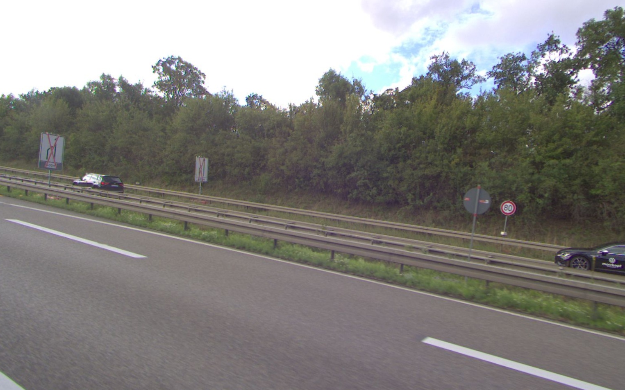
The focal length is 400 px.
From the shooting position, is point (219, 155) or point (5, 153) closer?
point (219, 155)

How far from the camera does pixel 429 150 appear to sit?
27968mm

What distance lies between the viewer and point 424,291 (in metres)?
8.65

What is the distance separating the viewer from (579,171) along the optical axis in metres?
23.0

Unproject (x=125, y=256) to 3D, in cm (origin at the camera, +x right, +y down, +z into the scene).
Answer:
(-376, 120, 827)

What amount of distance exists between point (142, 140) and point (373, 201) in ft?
94.4

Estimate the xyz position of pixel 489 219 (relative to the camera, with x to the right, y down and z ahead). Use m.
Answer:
(10.98, 1.43, 24.53)

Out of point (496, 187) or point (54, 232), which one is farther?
point (496, 187)

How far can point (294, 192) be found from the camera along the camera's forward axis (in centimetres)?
3258

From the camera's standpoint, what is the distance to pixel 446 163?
26054mm

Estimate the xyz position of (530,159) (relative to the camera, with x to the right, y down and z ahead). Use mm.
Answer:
(13541, -2140, 24714)

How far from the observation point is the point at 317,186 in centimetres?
3181

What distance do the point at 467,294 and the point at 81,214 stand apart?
14824 millimetres

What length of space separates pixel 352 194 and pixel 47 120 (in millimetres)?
47751

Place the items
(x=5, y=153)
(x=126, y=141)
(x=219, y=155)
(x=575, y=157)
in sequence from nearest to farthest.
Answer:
(x=575, y=157) → (x=219, y=155) → (x=126, y=141) → (x=5, y=153)

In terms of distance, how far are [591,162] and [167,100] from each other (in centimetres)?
4810

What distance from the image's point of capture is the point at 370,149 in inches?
1150

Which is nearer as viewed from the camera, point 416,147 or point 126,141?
point 416,147

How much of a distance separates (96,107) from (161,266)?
5424cm

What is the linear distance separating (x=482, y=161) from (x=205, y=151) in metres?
24.6

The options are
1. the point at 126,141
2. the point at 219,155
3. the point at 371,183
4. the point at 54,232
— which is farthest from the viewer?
the point at 126,141

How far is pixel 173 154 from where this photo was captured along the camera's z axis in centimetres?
3946

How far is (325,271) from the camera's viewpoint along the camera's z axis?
9.78m
